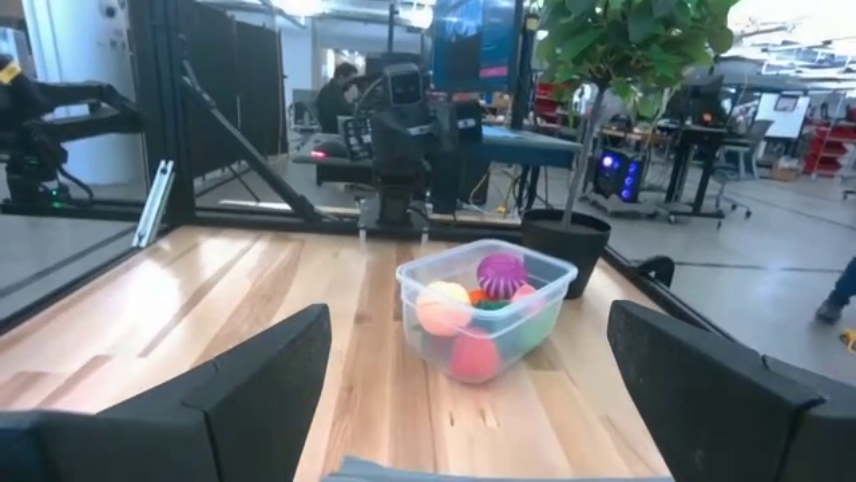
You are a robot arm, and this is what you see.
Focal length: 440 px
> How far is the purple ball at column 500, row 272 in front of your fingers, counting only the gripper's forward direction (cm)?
33.1 centimetres in the pointing direction.
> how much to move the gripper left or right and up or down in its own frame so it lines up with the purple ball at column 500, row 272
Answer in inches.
It's 2.6 inches right and 5.4 inches down.
